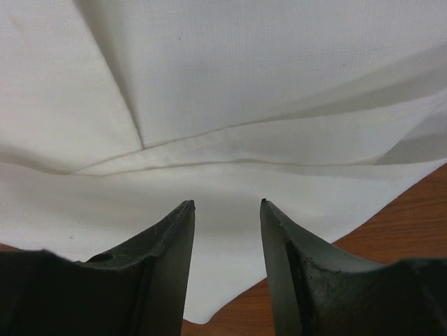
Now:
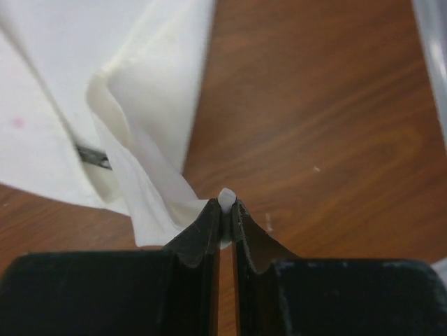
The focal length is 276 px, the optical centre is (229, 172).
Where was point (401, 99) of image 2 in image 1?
out of view
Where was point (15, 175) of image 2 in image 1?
[82, 226]
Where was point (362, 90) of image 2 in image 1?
out of view
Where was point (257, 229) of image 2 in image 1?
on the gripper
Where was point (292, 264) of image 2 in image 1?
on the gripper
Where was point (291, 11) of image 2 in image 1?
out of view
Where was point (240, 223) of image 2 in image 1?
on the gripper
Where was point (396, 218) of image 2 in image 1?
out of view
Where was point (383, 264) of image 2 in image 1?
on the gripper
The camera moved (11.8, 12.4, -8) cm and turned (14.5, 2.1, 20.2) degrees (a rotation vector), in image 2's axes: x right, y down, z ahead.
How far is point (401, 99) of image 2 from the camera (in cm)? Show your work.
Same point in image 1: out of view, so can't triangulate
Depth by eye ≈ 29.8 cm
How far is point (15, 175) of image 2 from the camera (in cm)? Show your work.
Same point in image 1: (82, 226)
Lens distortion: small
With the camera's turn undone = (82, 226) rotated by (-14.5, -2.1, -20.2) degrees = (96, 363)
Parallax in y = 363 − 175 = 188 px
Pixels from centre = 363 − 172 = 191 px
Depth = (focal length × move down − pixels from centre × move ahead) / parallax = (276 × 12.4 − 191 × (-8)) / 188 = (3422.4 − (-1528)) / 188 = 4950.4 / 188 = 26.3 cm
